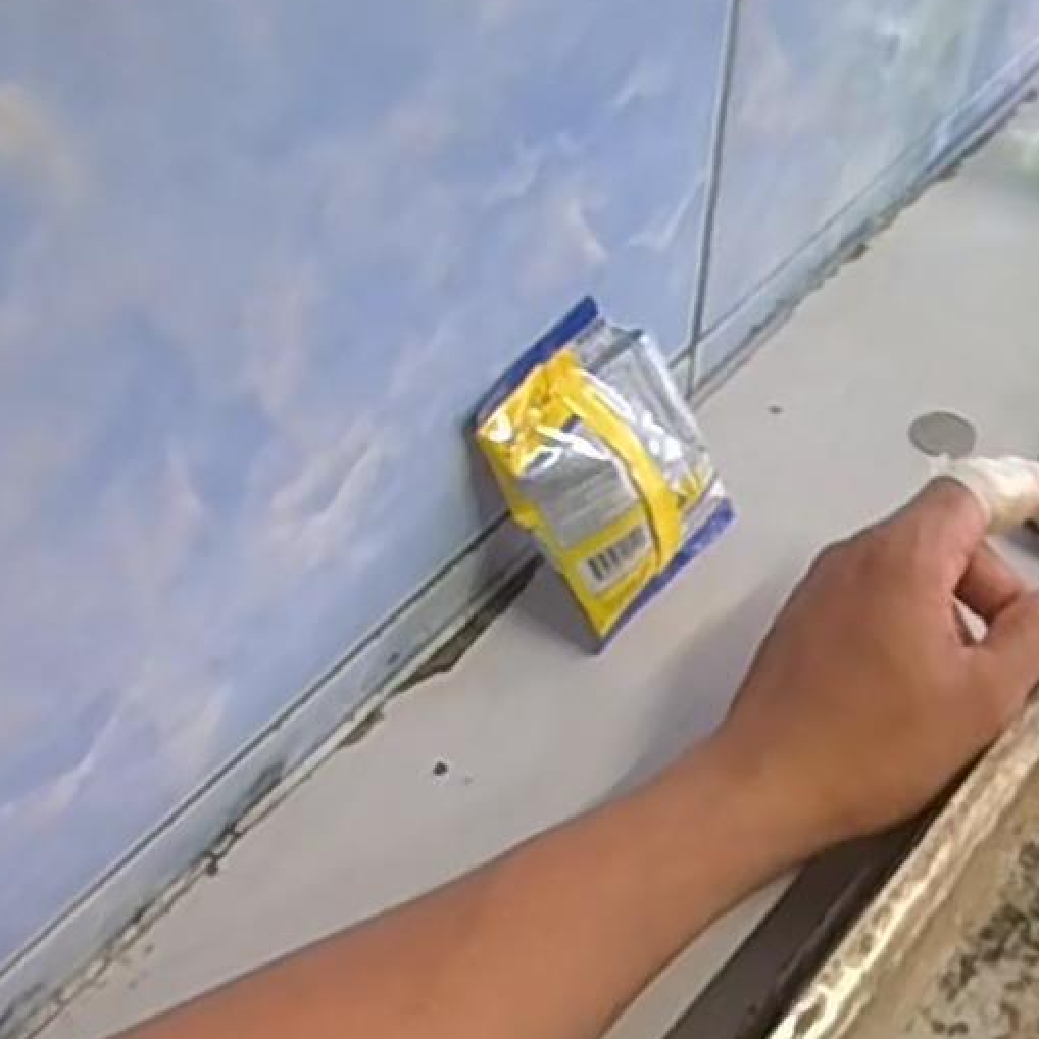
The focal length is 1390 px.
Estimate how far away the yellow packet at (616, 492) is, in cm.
48.9
